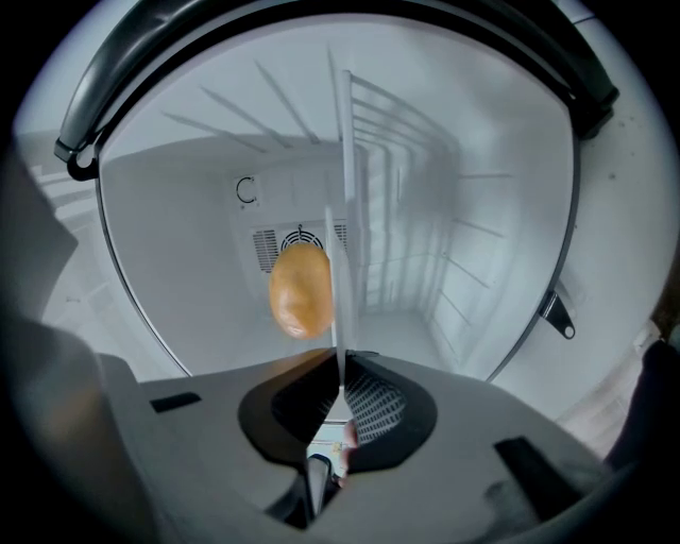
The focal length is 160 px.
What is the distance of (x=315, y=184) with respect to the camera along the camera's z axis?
23.8 centimetres

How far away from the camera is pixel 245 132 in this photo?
0.402 ft

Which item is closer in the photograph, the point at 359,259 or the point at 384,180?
the point at 384,180

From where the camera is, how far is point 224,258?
25.2cm

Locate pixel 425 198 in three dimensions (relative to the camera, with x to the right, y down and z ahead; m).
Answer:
(0.142, -0.119, 0.239)

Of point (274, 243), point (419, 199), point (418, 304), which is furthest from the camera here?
point (418, 304)

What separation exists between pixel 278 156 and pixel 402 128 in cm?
18.1

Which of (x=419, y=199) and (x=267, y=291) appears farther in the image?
(x=267, y=291)

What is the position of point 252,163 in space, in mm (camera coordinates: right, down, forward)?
(-144, -171, 212)

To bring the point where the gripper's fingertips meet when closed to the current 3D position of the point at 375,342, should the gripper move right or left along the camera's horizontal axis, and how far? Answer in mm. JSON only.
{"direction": "right", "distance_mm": 73}

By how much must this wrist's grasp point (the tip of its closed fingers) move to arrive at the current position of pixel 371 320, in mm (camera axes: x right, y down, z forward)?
(73, 61, 231)

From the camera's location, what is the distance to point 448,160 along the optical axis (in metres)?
0.19

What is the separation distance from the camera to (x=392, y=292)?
32.3cm

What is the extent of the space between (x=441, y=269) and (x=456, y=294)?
58 millimetres

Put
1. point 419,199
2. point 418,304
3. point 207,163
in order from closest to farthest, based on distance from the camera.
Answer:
point 207,163
point 419,199
point 418,304

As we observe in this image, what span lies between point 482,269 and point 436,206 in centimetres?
13.6

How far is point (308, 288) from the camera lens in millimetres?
133

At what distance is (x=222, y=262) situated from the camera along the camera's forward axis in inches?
9.69

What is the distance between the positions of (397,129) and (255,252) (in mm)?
307

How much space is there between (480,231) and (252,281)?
0.40 metres

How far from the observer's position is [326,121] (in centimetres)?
13.3

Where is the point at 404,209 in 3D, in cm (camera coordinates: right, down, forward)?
(10.7, -9.9, 25.2)

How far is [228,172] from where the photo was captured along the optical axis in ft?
0.72

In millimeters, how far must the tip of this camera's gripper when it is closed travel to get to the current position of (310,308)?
42

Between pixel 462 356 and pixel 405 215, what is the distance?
242mm

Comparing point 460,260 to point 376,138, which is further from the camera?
point 460,260

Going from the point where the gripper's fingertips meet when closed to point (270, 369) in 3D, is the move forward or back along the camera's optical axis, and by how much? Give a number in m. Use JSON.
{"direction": "back", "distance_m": 0.038}
